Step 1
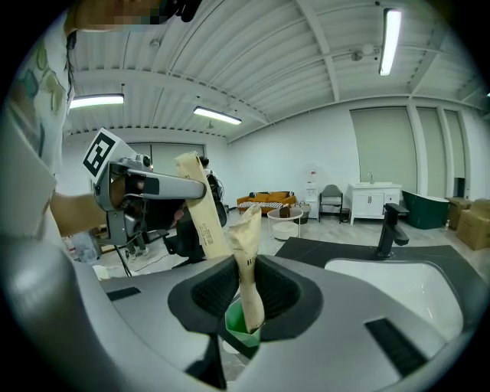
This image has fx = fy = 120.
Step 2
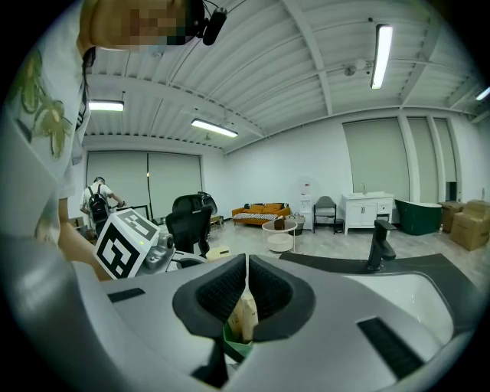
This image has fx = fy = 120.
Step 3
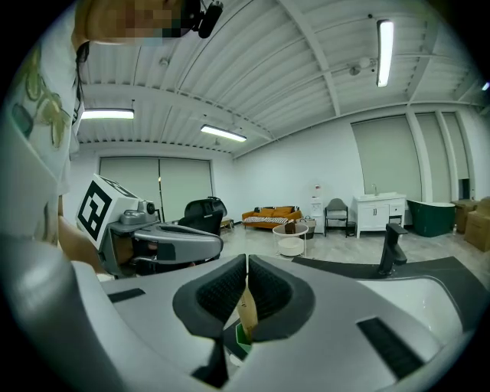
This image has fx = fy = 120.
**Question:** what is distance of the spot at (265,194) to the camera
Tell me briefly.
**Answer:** Around 4.21 meters.

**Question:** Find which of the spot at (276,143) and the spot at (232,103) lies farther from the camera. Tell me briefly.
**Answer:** My answer is the spot at (276,143).

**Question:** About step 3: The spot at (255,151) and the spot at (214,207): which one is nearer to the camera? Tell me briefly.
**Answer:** The spot at (214,207) is closest.

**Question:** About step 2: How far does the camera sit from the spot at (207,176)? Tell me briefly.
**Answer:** I'd estimate 4.31 meters.

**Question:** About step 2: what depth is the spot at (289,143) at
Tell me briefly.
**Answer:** Roughly 3.28 meters from the viewpoint.

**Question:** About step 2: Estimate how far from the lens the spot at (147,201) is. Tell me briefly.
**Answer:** It's about 2.98 meters away.

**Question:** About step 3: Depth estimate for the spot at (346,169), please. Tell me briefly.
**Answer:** Estimated at 2.38 meters.

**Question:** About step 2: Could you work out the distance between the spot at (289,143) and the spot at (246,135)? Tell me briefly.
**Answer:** roughly 1.54 meters

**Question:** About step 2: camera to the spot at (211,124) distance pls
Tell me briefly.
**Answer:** The camera is 2.30 meters from the spot at (211,124).

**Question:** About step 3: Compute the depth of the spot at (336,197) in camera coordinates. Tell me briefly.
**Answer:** The camera is 2.63 meters from the spot at (336,197).

